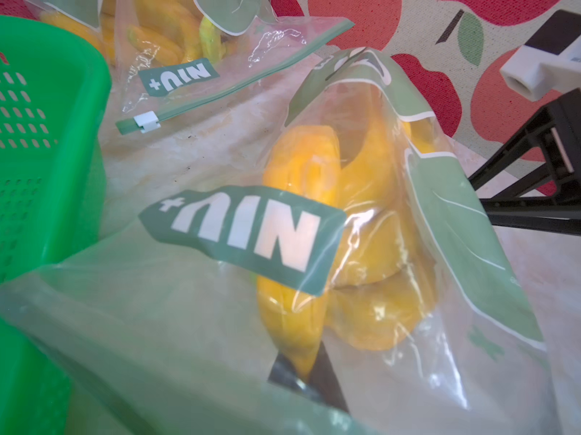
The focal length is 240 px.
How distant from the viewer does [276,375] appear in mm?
74

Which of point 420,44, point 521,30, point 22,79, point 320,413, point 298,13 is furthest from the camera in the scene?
point 298,13

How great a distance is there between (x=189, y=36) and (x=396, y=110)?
0.229 meters

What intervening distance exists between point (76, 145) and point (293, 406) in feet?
0.504

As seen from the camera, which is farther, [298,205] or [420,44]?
[420,44]

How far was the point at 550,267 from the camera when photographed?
0.842 ft

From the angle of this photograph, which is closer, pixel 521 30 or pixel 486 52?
pixel 521 30

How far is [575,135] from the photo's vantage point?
11.3 cm

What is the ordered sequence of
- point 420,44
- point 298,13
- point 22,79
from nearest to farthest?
point 22,79
point 420,44
point 298,13

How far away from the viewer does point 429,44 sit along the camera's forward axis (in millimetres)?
368

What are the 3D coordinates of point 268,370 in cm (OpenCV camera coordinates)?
(-0.9, 6.1, 10.5)

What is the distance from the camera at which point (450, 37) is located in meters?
0.347

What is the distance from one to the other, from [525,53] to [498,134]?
0.263 metres

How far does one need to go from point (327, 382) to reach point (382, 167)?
10.1 centimetres

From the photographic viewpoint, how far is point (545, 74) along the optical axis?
16.0 centimetres

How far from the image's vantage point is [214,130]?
28.5 cm

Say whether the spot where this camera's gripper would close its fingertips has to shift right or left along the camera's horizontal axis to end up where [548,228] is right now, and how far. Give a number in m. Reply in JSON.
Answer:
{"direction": "right", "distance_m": 0.136}

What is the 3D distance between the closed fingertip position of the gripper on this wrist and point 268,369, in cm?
2.0

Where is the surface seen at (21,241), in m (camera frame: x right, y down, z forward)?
(-0.110, 0.009, 0.106)

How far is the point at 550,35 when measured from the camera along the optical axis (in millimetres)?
157

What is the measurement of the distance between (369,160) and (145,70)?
0.199 metres

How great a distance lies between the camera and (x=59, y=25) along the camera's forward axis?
289mm

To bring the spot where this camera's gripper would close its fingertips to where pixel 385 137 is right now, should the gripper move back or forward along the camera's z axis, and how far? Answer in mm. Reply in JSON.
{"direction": "forward", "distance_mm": 42}

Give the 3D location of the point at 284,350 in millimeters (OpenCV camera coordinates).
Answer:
(-2, 35, 69)

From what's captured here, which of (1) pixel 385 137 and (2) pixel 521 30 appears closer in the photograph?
(1) pixel 385 137

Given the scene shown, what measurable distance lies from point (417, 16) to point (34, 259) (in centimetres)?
49.9

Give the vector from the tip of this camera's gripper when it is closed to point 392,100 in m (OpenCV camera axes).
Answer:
(0.058, -0.117, 0.051)
